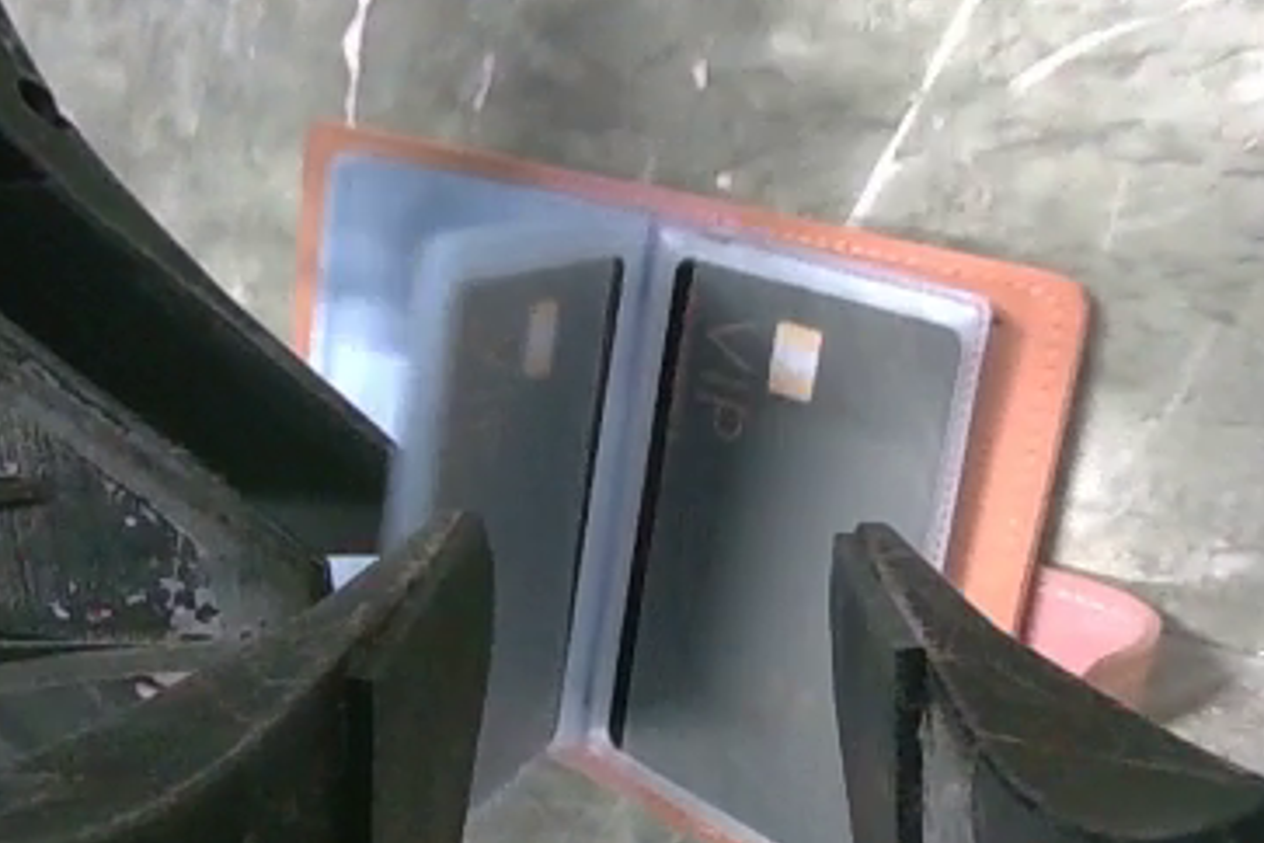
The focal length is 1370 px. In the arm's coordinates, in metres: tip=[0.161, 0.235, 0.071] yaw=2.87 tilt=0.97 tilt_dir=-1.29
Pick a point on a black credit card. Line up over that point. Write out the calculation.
Black credit card: pixel (806, 412)
Where the gripper would land: (924, 474)
Error right in the image: about -0.021 m
Error up in the image: about 0.007 m
Image right, in the arm's axes = (cos(yaw), sin(yaw)) = (cos(2.87), sin(2.87)) = (-0.963, 0.268)
Image up, in the arm's axes = (-sin(yaw), cos(yaw)) = (-0.268, -0.963)
Move = error right * image right + error up * image up = -0.021 * (-0.963, 0.268) + 0.007 * (-0.268, -0.963) = (0.018, -0.012) m
New position = tip + move = (0.161, 0.235) + (0.018, -0.012) = (0.179, 0.223) m
Distance to move = sqrt(0.018^2 + (-0.012)^2) = 0.022 m
Lined up to begin with (within 0.02 m)? 0.022 >= 0.02, so no
